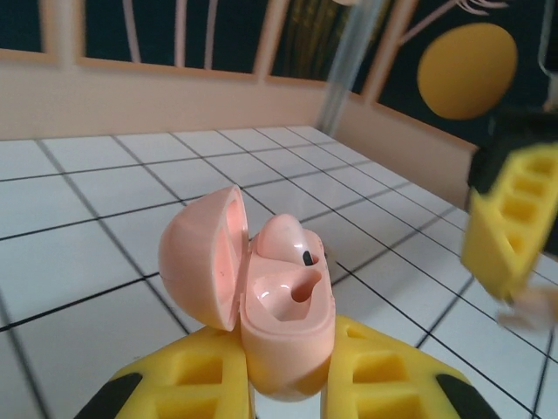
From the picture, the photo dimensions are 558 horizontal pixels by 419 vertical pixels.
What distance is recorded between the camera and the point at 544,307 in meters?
0.107

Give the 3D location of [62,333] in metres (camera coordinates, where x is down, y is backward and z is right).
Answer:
(0.087, -0.244, -0.154)

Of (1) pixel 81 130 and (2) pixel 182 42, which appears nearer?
(1) pixel 81 130

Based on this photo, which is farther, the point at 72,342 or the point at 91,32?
the point at 91,32

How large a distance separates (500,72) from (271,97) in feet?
1.449

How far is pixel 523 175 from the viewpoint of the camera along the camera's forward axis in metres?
0.131

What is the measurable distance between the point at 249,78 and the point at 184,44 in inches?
6.24

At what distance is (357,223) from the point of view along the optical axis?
19.91 inches

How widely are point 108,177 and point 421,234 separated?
1.488 feet

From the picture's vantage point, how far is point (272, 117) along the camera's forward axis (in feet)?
2.529

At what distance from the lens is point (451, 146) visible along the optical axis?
720 mm

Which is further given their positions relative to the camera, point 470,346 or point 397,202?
point 397,202

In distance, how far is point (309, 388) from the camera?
7.1 centimetres

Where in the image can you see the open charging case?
(283, 314)

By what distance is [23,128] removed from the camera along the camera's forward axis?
44.4cm

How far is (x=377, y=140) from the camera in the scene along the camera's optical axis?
0.827 meters

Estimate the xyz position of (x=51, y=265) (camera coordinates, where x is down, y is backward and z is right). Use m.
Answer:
(0.046, -0.292, -0.193)

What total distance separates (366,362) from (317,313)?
14mm
